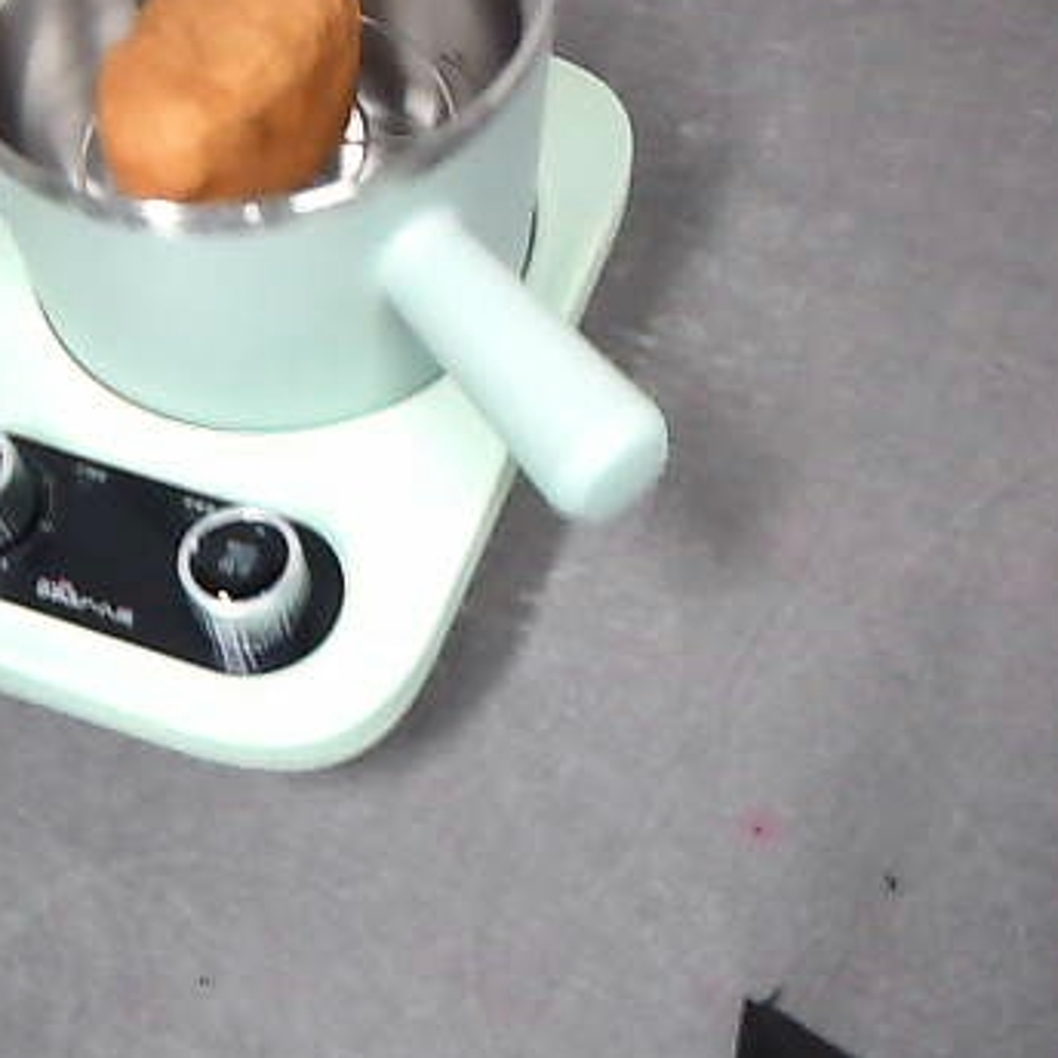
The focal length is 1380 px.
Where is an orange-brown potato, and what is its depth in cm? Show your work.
Location: (229, 90)
Endpoints: (99, 96), (352, 96)
Apparent size = 352 - 99 = 253 px
Physical size: about 6.5 cm
Distance = focal length * physical size / apparent size = 1380 * 6.5 / 253 = 35.5 cm
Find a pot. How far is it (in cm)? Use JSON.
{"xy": [284, 312], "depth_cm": 34.9}
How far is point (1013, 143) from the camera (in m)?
0.489
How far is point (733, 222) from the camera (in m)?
0.485
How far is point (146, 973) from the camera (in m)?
0.391
